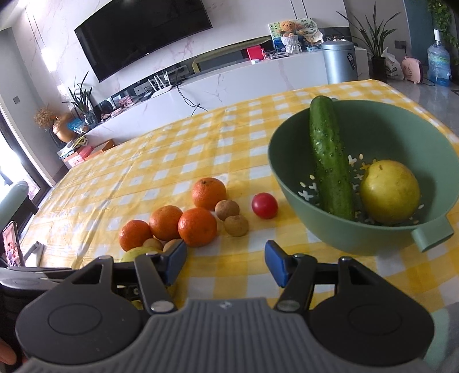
Which side of the cucumber, left or right from the camera's view, is nearer to the orange near (196, 223) for a hand to reach in?
=> Left.
Held up as a printed transparency and seen from its printed side, which side of the red tomato near (263, 203) would the cucumber be on, left or right?
=> Right.
